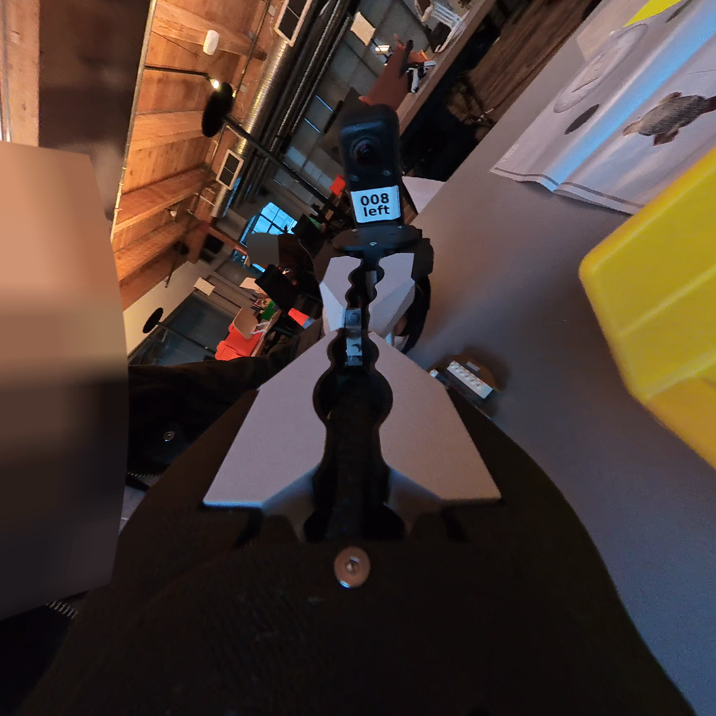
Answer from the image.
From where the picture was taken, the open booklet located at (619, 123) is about 26 centimeters away.
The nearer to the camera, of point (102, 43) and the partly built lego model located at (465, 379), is the partly built lego model located at (465, 379).
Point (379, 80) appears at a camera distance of 221 centimeters.
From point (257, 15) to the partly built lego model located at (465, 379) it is 723 centimeters.
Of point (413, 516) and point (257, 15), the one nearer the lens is point (413, 516).
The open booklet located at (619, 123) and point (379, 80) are 268 centimeters apart.
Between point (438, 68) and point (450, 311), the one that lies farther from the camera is point (438, 68).
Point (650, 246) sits 8 centimeters from the camera.
